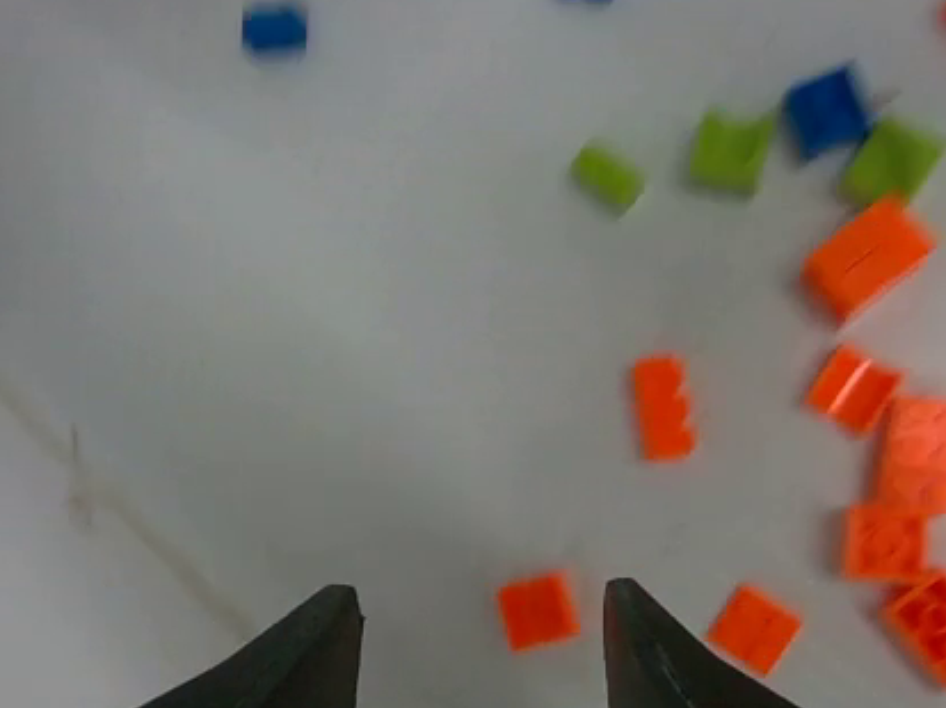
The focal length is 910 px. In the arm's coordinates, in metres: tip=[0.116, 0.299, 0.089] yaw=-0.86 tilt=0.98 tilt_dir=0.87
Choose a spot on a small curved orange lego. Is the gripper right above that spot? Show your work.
Small curved orange lego: at (656, 380)
Where the gripper would land: (560, 587)
Offset right in the image ≈ 0.025 m
Offset up in the image ≈ 0.049 m
Image right, in the arm's axes = (cos(yaw), sin(yaw)) = (cos(-0.86), sin(-0.86)) = (0.652, -0.758)
Image up, in the arm's axes = (-sin(yaw), cos(yaw)) = (0.758, 0.652)
Move = offset right × image right + offset up × image up = 0.025 × (0.652, -0.758) + 0.049 × (0.758, 0.652) = (0.053, 0.013) m
Target = tip + move = (0.116, 0.299) + (0.053, 0.013) = (0.169, 0.312) m
Distance to move = √(0.053² + 0.013²) = 0.055 m
Lined up (within 0.02 m)? 0.055 ≥ 0.02, so no
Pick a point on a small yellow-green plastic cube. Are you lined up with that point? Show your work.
Small yellow-green plastic cube: at (901, 151)
Where the gripper would land: (560, 587)
Offset right in the image ≈ 0.080 m
Offset up in the image ≈ 0.095 m
Image right, in the arm's axes = (cos(yaw), sin(yaw)) = (cos(-0.86), sin(-0.86)) = (0.652, -0.758)
Image up, in the arm's axes = (-sin(yaw), cos(yaw)) = (0.758, 0.652)
Move = offset right × image right + offset up × image up = 0.080 × (0.652, -0.758) + 0.095 × (0.758, 0.652) = (0.124, 0.001) m
Target = tip + move = (0.116, 0.299) + (0.124, 0.001) = (0.240, 0.300) m
Distance to move = √(0.124² + 0.001²) = 0.124 m
Lined up (within 0.02 m)? 0.124 ≥ 0.02, so no
